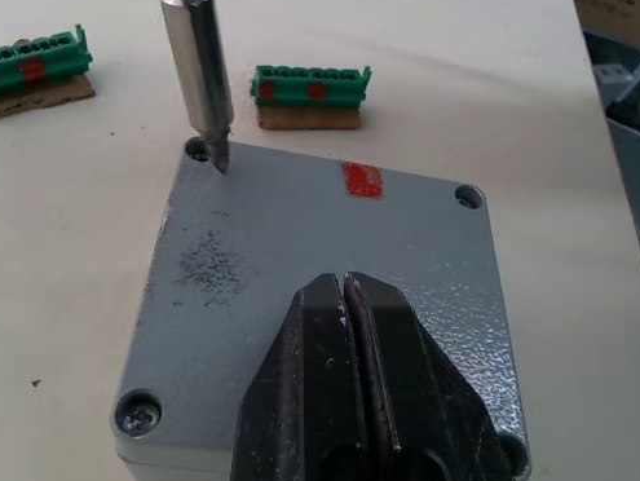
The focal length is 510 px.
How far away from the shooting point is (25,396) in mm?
130

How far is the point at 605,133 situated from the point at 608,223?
6.0cm

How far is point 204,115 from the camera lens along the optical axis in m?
0.100

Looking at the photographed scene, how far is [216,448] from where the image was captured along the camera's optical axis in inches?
3.32

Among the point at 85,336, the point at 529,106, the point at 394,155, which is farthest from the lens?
the point at 529,106

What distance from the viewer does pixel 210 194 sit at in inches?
4.48

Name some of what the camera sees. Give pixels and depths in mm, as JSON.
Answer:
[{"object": "flat grey plastic lid", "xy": [268, 276], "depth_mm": 104}]

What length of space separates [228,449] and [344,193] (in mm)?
64

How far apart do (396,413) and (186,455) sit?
0.144ft

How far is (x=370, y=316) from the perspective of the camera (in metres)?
0.081

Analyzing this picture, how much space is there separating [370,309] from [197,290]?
3.6cm

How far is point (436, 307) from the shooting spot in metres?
0.108

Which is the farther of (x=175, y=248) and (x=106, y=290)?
(x=106, y=290)

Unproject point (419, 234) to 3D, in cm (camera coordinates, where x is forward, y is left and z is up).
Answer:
(12.1, -2.3, 0.1)

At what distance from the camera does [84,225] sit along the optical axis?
6.45 inches

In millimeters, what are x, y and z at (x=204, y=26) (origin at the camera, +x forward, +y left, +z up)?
(88, 20, 37)

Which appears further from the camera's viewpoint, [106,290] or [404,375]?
[106,290]

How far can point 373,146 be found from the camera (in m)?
0.215
